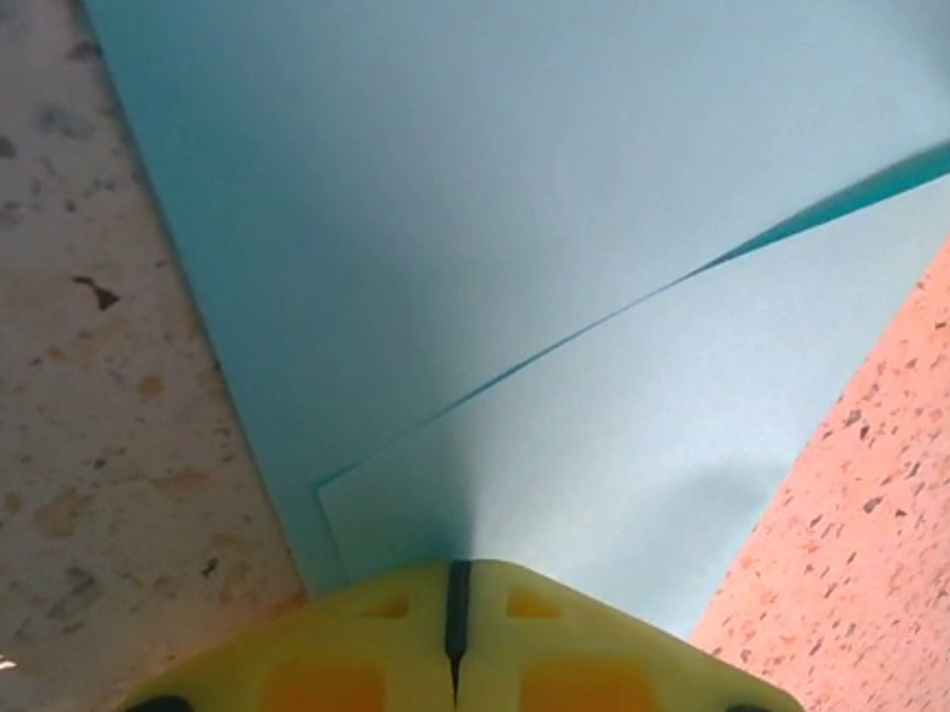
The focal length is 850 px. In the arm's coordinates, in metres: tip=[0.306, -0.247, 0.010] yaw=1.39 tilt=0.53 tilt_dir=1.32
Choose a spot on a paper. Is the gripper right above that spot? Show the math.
Paper: pixel (481, 49)
Going straight down, the gripper lands at: (448, 594)
Error right in the picture ≈ 0.003 m
Error up in the picture ≈ 0.060 m
Picture right, in the arm's axes = (cos(yaw), sin(yaw)) = (cos(1.39), sin(1.39)) = (0.180, 0.984)
Picture up, in the arm's axes = (-sin(yaw), cos(yaw)) = (-0.984, 0.180)
Move = error right * picture right + error up * picture up = 0.003 * (0.180, 0.984) + 0.060 * (-0.984, 0.180) = (-0.058, 0.014) m
New position = tip + move = (0.306, -0.247) + (-0.058, 0.014) = (0.248, -0.233) m
Length of the move = sqrt((-0.058)^2 + 0.014^2) = 0.060 m
Lined up (within 0.02 m)? 0.060 >= 0.02, so no
